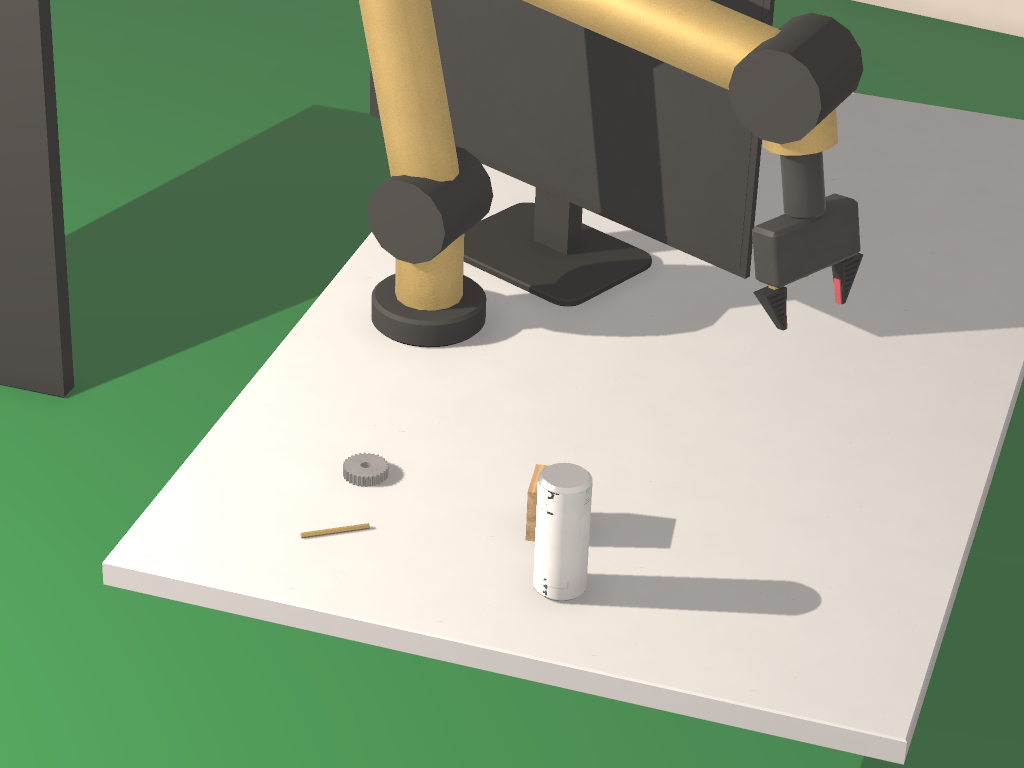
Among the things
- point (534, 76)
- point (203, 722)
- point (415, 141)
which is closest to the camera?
point (415, 141)

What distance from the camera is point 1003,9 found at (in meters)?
5.39

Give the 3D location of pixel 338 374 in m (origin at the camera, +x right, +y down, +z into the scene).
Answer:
(-0.196, -0.011, 2.934)

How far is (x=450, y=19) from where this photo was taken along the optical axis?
3.15 metres

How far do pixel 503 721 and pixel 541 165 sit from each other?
758mm

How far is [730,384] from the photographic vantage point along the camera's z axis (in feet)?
9.66

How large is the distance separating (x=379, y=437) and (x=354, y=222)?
1813 mm

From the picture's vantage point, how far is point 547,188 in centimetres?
314.0

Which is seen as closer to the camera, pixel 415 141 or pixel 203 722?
pixel 415 141

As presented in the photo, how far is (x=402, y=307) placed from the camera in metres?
3.00

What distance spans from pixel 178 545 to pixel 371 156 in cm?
226.8

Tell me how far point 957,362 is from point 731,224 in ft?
1.02

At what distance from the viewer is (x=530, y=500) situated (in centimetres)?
263.8

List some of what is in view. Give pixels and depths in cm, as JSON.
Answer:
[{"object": "monitor", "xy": [592, 148], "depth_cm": 306.2}]

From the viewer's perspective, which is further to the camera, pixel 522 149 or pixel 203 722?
pixel 203 722

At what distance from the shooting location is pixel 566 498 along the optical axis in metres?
2.51

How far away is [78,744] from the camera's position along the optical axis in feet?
10.96

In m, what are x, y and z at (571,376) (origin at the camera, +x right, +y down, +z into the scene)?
(0.067, -0.008, 2.947)
